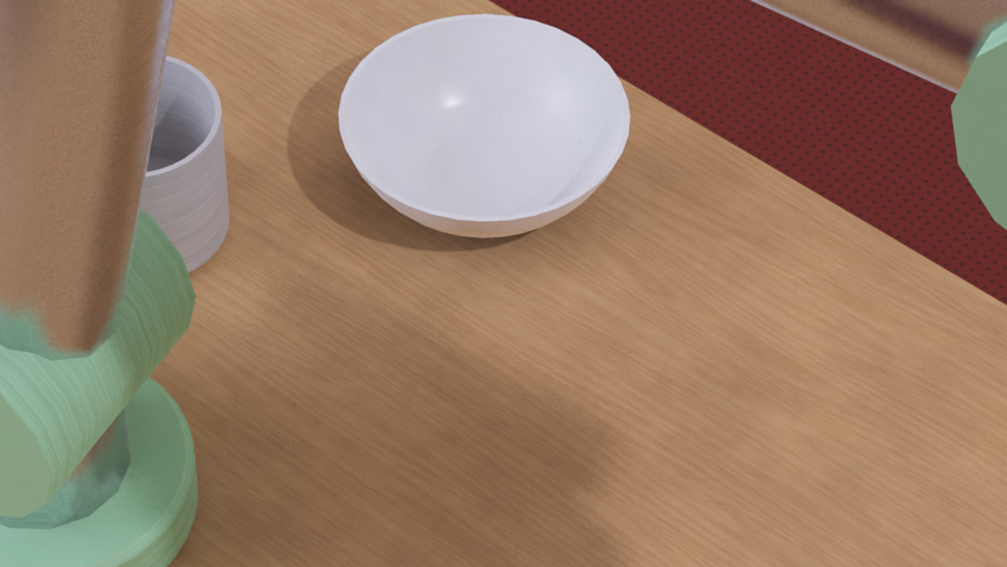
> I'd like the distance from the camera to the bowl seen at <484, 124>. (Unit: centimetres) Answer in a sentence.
I'd estimate 167 centimetres.
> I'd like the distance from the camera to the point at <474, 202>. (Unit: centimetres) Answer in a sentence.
I'd estimate 163 centimetres.
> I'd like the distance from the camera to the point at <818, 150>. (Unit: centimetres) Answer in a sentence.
I'd estimate 272 centimetres.
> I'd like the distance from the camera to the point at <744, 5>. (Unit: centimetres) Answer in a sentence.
I'd estimate 284 centimetres.
